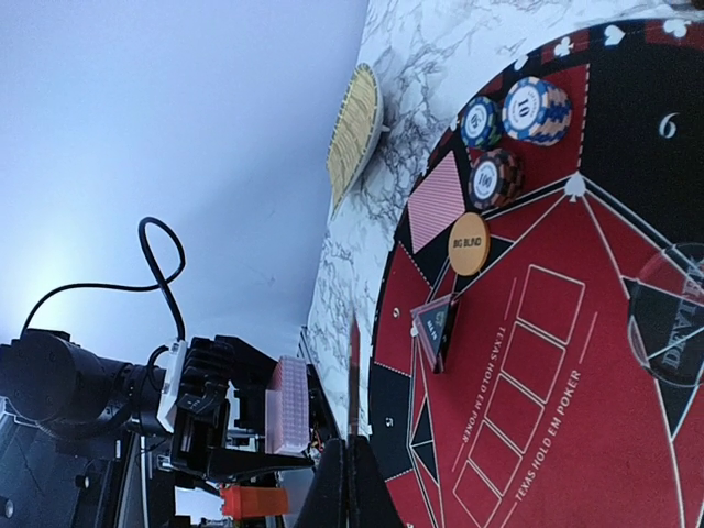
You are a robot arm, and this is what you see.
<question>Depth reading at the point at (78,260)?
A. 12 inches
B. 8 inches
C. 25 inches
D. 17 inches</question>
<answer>C.</answer>
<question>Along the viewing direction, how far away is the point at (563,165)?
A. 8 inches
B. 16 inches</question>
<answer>A.</answer>
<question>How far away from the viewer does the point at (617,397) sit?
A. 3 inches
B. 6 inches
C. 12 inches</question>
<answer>B.</answer>
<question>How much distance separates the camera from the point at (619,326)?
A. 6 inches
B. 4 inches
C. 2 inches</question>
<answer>A.</answer>
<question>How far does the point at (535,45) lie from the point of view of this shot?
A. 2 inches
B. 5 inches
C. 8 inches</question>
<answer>C.</answer>
